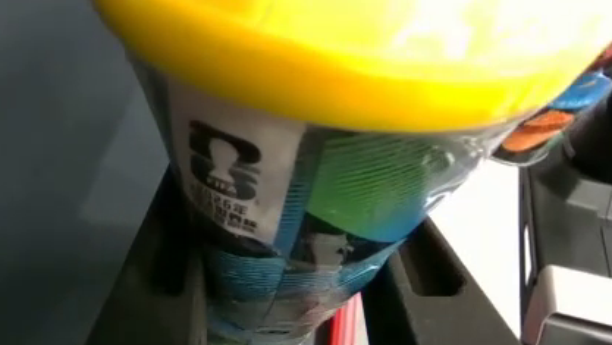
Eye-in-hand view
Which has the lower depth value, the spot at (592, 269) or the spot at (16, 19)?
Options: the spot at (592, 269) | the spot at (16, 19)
the spot at (16, 19)

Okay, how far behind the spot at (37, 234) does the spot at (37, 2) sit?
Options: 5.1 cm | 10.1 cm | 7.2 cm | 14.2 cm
10.1 cm

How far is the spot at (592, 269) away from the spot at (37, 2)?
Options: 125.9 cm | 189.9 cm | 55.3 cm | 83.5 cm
55.3 cm

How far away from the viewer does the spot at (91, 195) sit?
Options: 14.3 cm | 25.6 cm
25.6 cm

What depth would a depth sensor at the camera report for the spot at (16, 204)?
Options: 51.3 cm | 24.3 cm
24.3 cm

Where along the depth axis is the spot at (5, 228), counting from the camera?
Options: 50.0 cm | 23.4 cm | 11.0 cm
23.4 cm

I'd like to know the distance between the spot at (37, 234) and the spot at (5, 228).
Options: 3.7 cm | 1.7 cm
1.7 cm

